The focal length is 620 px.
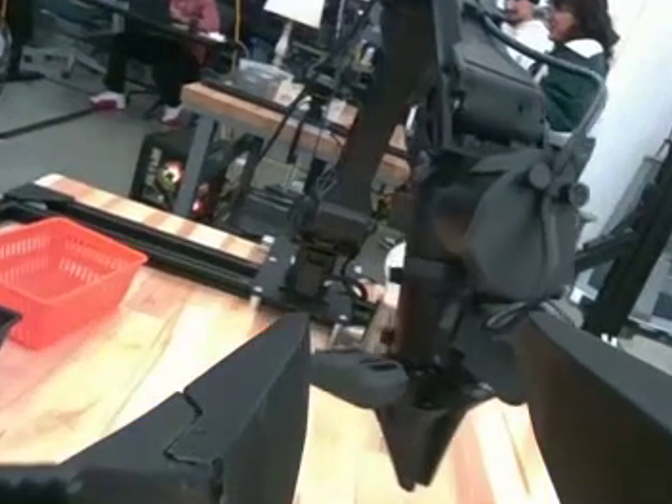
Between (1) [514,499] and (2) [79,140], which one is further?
(2) [79,140]

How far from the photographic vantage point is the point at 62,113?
4174 mm

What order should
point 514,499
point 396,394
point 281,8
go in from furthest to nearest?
point 281,8
point 514,499
point 396,394

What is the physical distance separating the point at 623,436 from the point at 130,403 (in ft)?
1.656

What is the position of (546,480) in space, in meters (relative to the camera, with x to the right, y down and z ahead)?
(0.211, 0.228, 0.613)

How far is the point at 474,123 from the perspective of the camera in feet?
1.207

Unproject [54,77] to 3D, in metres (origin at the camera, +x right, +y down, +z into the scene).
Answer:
(-2.112, -1.315, 4.696)

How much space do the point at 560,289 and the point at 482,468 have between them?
1.100ft

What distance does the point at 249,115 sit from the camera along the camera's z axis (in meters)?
1.958

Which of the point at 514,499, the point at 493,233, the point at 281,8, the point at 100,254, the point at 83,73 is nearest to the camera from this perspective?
the point at 493,233

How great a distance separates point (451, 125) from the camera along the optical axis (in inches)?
14.41

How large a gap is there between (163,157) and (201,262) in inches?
75.75

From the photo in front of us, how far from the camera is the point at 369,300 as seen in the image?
0.786 metres

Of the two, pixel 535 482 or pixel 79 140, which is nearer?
pixel 535 482

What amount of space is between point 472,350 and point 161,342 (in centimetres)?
36.2

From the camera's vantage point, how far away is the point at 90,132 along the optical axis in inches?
157.91

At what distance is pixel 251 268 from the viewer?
80.5 cm

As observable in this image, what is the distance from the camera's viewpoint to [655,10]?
11.892 feet

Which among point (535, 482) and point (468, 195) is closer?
point (468, 195)

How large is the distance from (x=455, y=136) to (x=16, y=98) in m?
4.461

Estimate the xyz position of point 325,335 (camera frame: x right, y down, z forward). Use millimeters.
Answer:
(-12, 98, 738)

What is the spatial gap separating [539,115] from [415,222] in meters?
0.104

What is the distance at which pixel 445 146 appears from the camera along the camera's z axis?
351 millimetres
